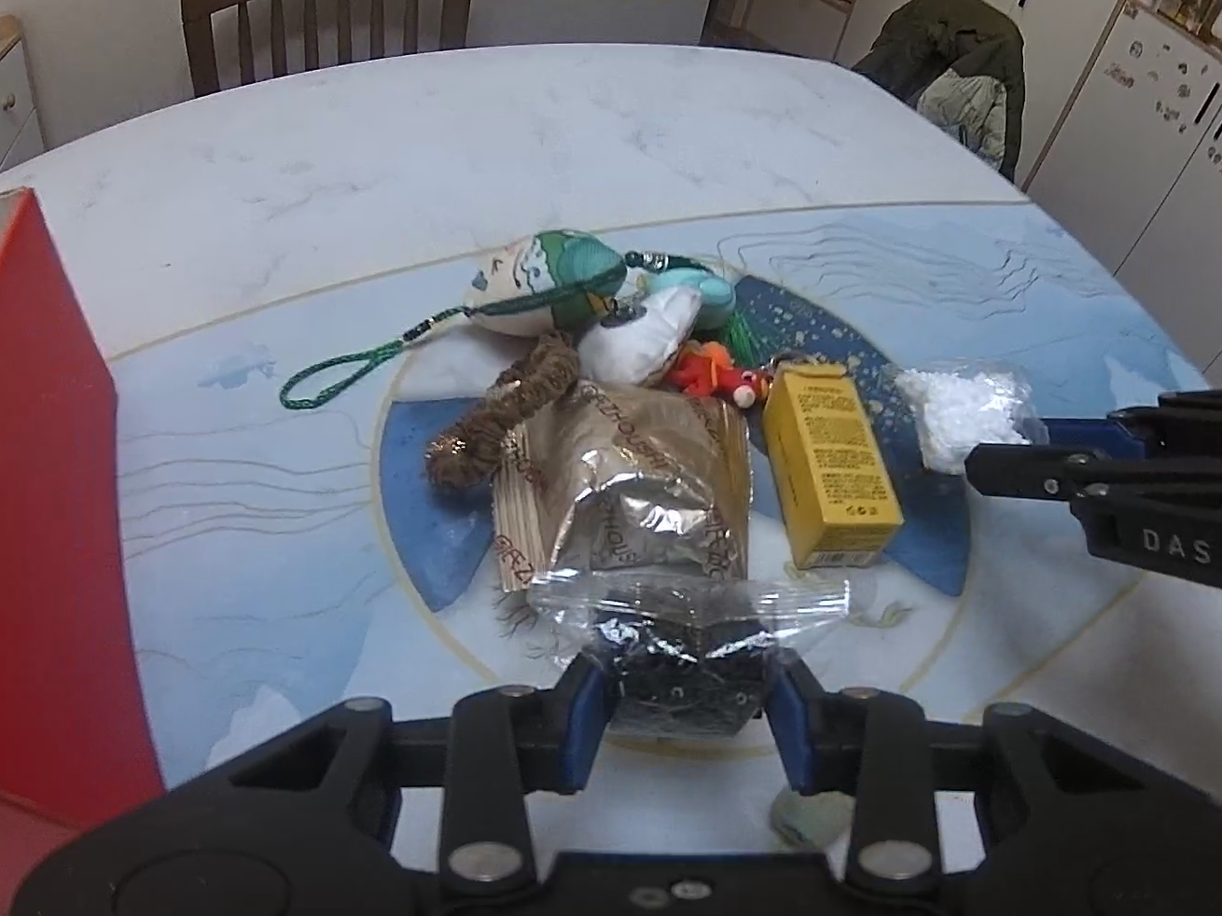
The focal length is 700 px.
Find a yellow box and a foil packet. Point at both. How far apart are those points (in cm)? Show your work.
Yellow box: at (840, 508), depth: about 22.5 cm
Foil packet: at (622, 475), depth: about 20.5 cm
Difference in the image plane: about 7.0 cm
Depth difference = 22.5 - 20.5 = 2.0 cm
Straight-line distance = sqrt(difference in the image plane^2 + depth difference^2) = sqrt(7.0^2 + 2.0^2) = 7.3 cm
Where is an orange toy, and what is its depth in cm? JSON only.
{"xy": [705, 369], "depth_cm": 27.0}
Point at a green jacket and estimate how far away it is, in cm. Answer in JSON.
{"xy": [943, 29], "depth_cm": 122.8}
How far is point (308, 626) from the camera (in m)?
0.192
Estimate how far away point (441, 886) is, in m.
0.056
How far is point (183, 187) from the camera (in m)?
0.300
